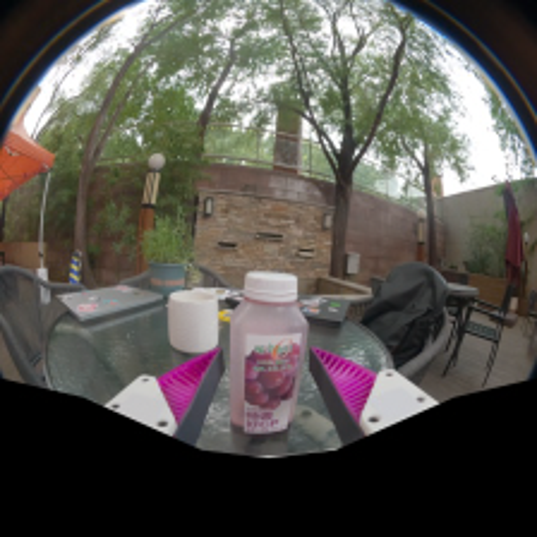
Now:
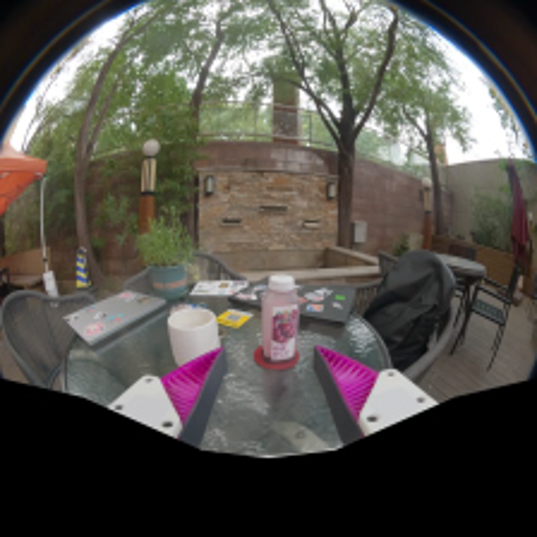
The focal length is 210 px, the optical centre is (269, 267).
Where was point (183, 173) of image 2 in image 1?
[184, 191]
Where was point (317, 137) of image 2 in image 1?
[316, 169]
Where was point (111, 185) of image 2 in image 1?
[113, 194]
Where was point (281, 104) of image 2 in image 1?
[284, 132]
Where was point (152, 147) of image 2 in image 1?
[157, 161]
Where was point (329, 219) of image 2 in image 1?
[323, 249]
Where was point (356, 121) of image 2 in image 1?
[355, 152]
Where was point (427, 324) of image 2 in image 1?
[422, 328]
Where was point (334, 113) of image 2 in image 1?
[334, 144]
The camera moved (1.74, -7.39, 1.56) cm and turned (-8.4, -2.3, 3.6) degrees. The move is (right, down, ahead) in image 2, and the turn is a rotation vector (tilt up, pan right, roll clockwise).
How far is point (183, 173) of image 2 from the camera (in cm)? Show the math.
In image 1: (184, 191)
Lens distortion: too large to triangulate
Estimated depth: about 242.4 cm
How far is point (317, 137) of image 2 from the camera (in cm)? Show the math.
In image 1: (316, 169)
Lens distortion: too large to triangulate
Estimated depth: about 340.8 cm
